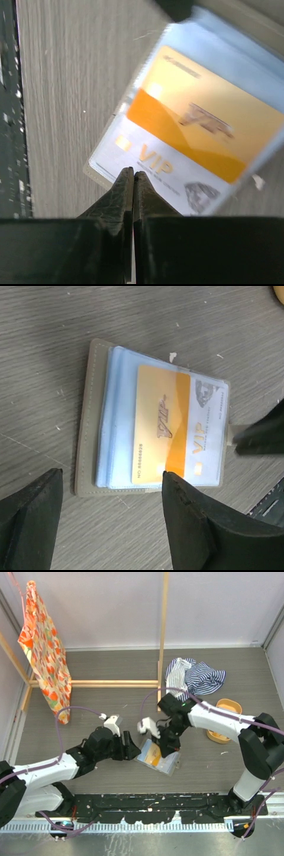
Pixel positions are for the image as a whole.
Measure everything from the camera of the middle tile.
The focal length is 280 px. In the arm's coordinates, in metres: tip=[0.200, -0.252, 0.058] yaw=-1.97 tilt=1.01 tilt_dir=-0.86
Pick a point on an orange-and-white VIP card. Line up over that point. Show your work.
Orange-and-white VIP card: at (162, 424)
Spot straight below the gripper: (75, 468)
Error right in the picture ≈ 0.067 m
Error up in the picture ≈ 0.031 m
Picture right, in the arm's axes = (cos(yaw), sin(yaw)) = (cos(-1.97), sin(-1.97)) = (-0.389, -0.921)
Picture up, in the arm's axes = (-sin(yaw), cos(yaw)) = (0.921, -0.389)
Move = error right * picture right + error up * picture up = 0.067 * (-0.389, -0.921) + 0.031 * (0.921, -0.389) = (0.002, -0.074) m
New position = tip + move = (0.200, -0.252) + (0.002, -0.074) = (0.202, -0.326) m
Length of the move = sqrt(0.002^2 + (-0.074)^2) = 0.074 m
Lined up before moving (within 0.02 m)? 0.074 >= 0.02, so no
